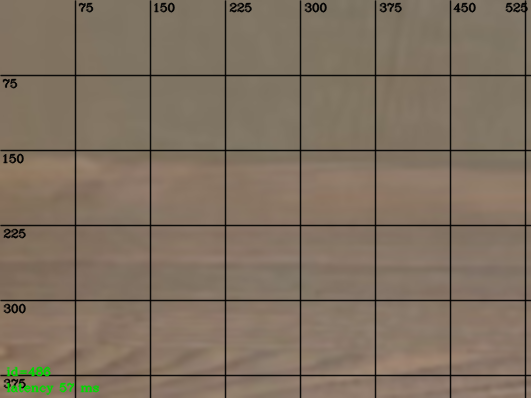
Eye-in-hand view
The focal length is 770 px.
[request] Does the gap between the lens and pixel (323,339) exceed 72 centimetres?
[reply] no
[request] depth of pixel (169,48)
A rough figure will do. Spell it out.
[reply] fifty-nine centimetres
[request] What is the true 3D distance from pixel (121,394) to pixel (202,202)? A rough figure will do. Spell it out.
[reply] twenty-one centimetres
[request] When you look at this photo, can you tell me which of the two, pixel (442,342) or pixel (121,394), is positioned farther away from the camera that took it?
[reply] pixel (442,342)
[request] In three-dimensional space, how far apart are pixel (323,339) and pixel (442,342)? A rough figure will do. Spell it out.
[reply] six centimetres
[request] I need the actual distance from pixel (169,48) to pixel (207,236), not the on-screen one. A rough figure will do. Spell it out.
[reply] sixteen centimetres
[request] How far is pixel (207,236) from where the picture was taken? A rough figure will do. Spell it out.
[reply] fifty-one centimetres
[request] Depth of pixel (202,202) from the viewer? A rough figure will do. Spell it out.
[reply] fifty-five centimetres
